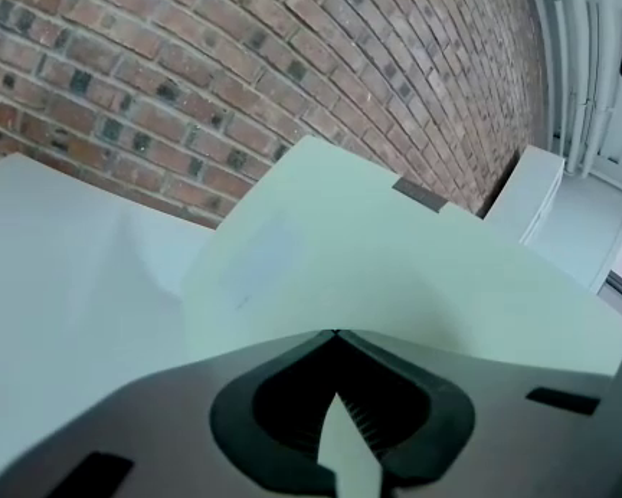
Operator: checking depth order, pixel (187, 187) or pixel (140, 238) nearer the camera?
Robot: Pixel (140, 238) is closer to the camera.
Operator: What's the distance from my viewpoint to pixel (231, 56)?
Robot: Roughly 31.1 cm.
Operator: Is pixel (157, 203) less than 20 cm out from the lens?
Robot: no
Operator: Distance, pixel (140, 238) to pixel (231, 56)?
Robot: It comes to 36.8 cm.
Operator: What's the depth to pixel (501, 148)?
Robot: Depth: 85.9 cm.
